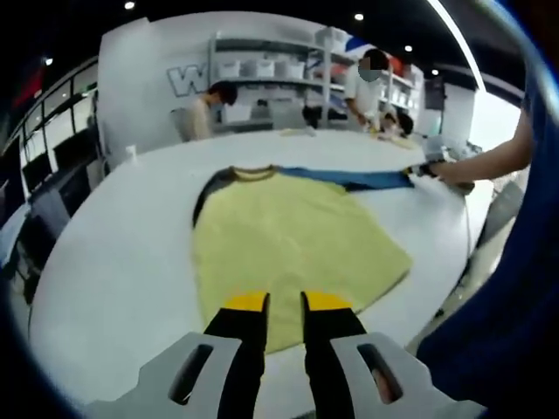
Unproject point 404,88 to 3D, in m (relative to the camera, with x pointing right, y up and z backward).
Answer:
(2.792, 2.798, -2.926)

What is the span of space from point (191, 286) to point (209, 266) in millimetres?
40

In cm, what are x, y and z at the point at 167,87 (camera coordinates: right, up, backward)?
(-158.9, 166.4, -175.2)

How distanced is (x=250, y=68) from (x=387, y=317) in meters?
2.56

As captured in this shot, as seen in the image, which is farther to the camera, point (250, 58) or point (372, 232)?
point (250, 58)

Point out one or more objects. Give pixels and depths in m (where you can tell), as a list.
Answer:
- white table [113, 263]
- soft yellow long-sleeved shirt [288, 239]: 0.296 m

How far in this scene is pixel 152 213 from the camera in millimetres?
349

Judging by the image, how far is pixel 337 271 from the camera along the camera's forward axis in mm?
241

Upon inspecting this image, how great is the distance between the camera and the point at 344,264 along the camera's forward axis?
0.25m

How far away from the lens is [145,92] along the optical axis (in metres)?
1.58

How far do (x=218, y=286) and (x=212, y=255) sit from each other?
5.8 cm

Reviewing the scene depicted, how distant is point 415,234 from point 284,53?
3.14 metres

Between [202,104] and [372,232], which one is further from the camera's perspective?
[202,104]

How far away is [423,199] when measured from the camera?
0.44 metres

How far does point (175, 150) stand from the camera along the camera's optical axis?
0.82 metres

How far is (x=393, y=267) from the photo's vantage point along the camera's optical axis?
23.8 cm

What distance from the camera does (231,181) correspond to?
45.9 centimetres

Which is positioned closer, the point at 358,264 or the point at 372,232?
the point at 358,264
